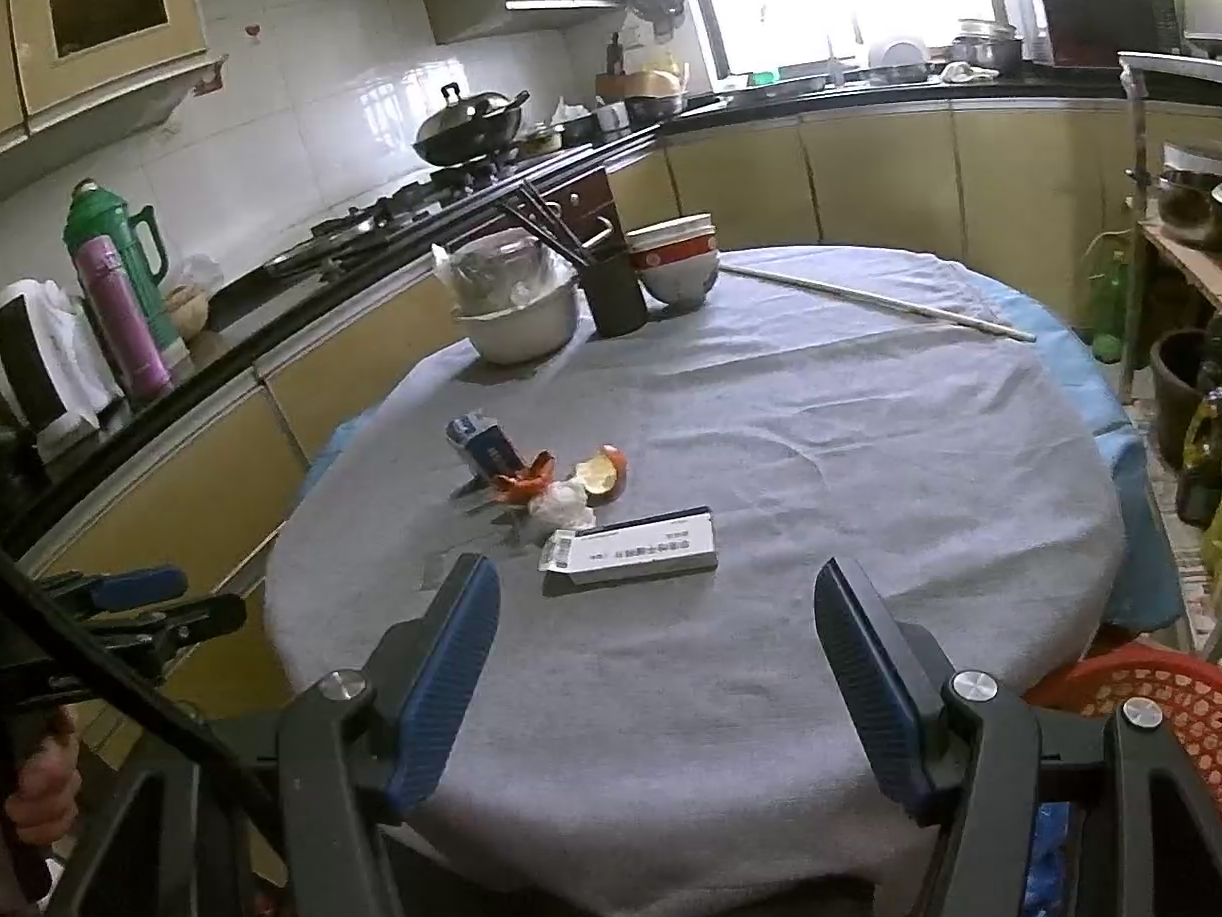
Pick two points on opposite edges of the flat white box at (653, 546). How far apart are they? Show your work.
Physical size ≈ 12.2 cm
Edges: (542, 564), (714, 537)
Apparent size = √((714 − 542)² + (564 − 537)²) = 174 px
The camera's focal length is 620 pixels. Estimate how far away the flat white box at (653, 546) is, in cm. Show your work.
Depth = focal length × physical size / apparent size = 620 × 12.2 / 174 = 43.5 cm
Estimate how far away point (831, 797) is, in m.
0.246
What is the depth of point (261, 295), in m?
1.158
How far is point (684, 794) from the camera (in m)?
0.264
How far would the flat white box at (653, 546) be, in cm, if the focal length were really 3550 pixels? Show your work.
Depth = focal length × physical size / apparent size = 3550 × 12.2 / 174 = 248.9 cm
